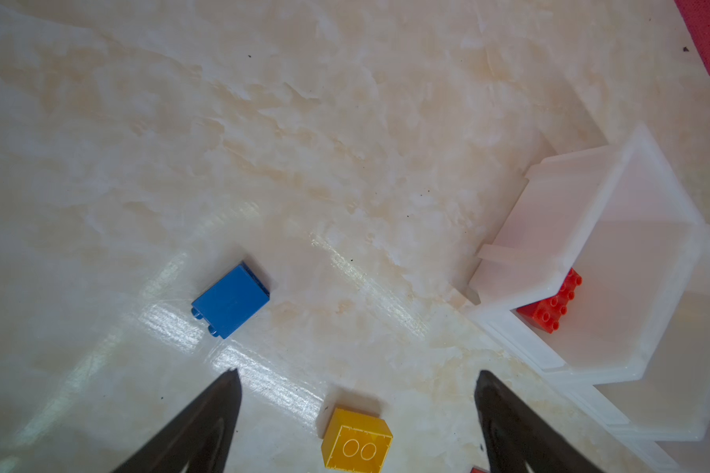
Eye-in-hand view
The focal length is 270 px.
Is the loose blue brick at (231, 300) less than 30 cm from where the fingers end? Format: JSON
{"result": true}

